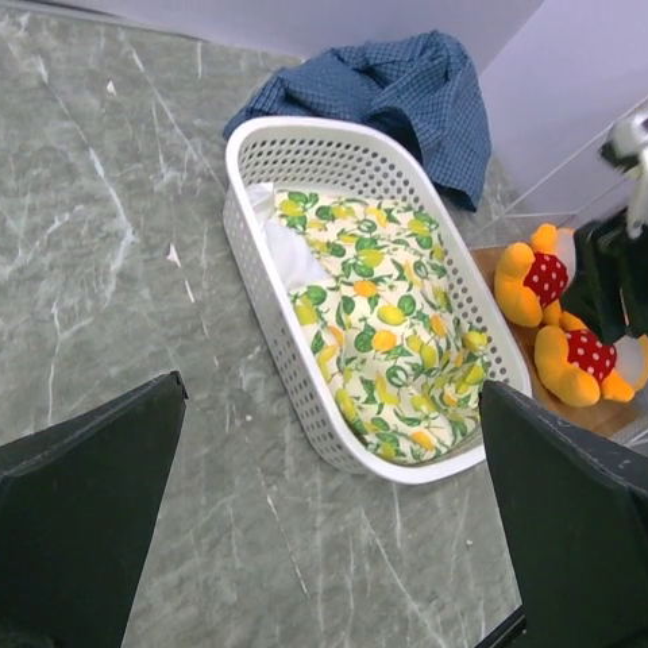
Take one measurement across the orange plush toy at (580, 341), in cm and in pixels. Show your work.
Actual size: about 22.7 cm
Opposite edges: (511, 244), (624, 401)
Size in pixels = sqrt((624 - 511)^2 + (401 - 244)^2) = 193 px
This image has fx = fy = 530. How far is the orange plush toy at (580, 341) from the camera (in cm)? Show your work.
Depth = focal length * actual size / size in pixels = 530 * 22.7 / 193 = 62.3 cm
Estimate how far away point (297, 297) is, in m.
0.415
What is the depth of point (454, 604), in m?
0.465
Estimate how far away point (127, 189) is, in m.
0.478
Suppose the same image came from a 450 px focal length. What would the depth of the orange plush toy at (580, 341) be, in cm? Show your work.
Depth = focal length * actual size / size in pixels = 450 * 22.7 / 193 = 52.9 cm
